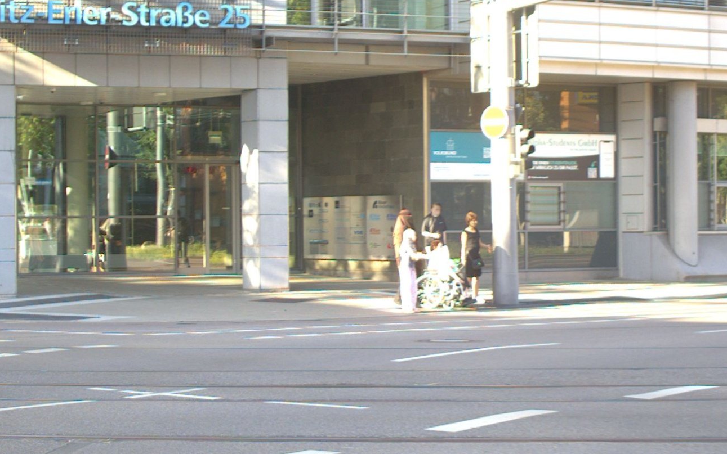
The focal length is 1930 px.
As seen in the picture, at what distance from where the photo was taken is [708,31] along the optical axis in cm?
4065

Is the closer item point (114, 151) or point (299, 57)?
point (299, 57)

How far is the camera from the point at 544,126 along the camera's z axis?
1620 inches

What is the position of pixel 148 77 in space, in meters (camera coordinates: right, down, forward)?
(-4.04, -2.79, 36.21)

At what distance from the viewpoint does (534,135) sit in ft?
115

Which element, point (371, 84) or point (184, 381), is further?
point (371, 84)

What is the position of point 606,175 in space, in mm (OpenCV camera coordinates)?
(5256, -1103, 41937)

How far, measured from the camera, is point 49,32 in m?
35.5

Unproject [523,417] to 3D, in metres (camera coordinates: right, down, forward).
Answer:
(1.15, 1.36, 13.88)

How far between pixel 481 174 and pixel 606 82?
3.75m

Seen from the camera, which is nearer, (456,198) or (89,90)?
(89,90)

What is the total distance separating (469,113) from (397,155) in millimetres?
1960

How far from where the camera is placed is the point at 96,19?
3437cm

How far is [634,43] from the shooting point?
3945cm

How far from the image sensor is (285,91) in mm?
37089

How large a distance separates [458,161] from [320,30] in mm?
5199

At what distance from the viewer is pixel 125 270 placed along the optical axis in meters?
41.2

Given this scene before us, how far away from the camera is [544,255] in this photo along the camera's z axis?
41188mm

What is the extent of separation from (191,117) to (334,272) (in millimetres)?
4662

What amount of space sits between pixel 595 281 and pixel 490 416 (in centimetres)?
2646

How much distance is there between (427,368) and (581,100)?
24169 millimetres

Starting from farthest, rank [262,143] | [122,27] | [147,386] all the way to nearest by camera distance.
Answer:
[262,143] > [122,27] > [147,386]

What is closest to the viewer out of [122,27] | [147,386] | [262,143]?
[147,386]
